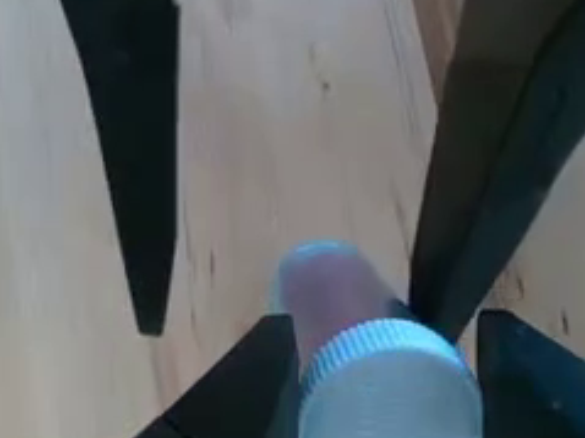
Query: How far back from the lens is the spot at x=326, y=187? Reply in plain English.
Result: Estimated at 0.230 m.
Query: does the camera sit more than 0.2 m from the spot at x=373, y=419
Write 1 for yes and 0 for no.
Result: 0
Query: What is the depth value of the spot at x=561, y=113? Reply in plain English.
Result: 0.125 m.
